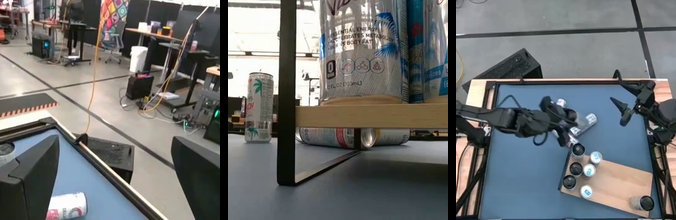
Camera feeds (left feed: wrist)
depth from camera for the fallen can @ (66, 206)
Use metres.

0.469 m.

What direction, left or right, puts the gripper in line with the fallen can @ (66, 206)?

Left.

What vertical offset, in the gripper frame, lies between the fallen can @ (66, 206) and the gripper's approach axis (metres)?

Down 0.326 m.

